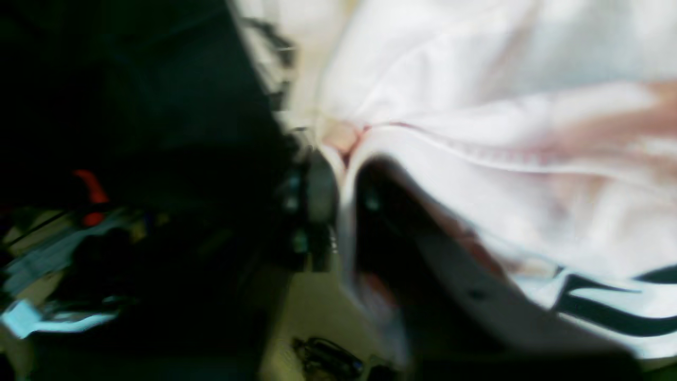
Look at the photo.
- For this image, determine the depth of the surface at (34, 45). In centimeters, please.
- 30 centimeters, roughly.
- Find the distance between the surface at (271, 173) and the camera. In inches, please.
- Roughly 9 inches from the viewpoint.
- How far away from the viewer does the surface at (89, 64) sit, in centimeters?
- That's 28 centimeters.
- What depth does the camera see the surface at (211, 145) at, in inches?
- It's about 10 inches away.
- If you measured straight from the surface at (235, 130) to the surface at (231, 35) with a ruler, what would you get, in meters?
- ~0.07 meters
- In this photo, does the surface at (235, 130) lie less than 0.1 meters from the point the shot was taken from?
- No.
